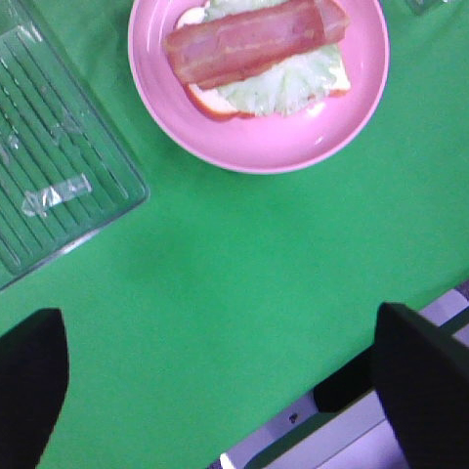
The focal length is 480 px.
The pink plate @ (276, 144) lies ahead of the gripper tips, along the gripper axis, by twelve inches.
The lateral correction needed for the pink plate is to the right.
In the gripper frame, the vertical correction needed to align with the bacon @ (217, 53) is two inches up.
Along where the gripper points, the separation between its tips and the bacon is twelve inches.
